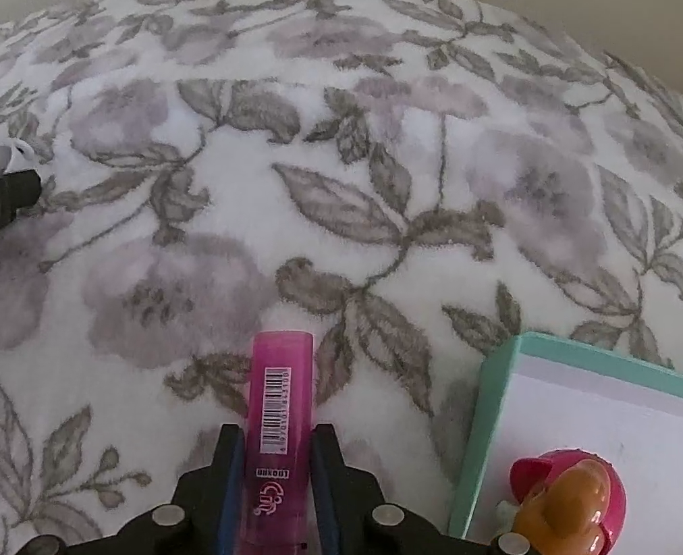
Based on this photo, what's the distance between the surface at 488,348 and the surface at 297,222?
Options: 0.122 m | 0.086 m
0.086 m
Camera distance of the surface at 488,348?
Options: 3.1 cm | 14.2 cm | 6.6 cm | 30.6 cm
14.2 cm
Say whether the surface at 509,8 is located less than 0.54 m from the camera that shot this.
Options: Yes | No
Yes
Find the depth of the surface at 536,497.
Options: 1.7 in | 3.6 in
3.6 in
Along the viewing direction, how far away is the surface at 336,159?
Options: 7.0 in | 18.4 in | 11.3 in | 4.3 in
7.0 in
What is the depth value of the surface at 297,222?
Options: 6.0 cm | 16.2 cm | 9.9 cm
16.2 cm
